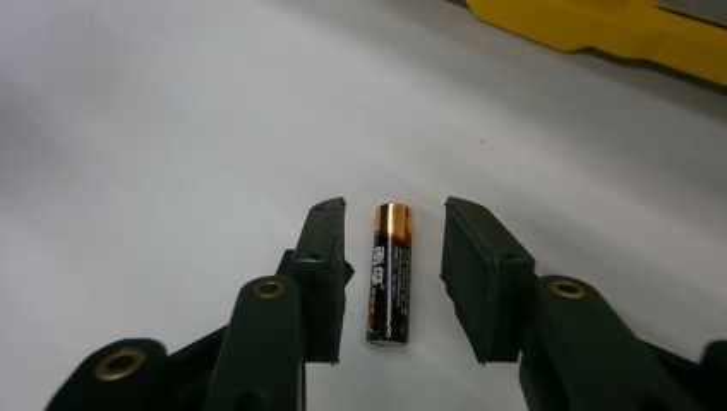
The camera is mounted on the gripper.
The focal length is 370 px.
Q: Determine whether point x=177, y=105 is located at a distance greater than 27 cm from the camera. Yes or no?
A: No
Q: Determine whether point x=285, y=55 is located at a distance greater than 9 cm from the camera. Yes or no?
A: Yes
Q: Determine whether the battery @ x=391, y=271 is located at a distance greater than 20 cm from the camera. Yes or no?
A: No
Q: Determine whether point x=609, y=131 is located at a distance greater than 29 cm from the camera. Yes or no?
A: No
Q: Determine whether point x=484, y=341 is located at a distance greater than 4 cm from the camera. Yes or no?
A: Yes
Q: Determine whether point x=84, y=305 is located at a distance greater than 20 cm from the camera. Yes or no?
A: No
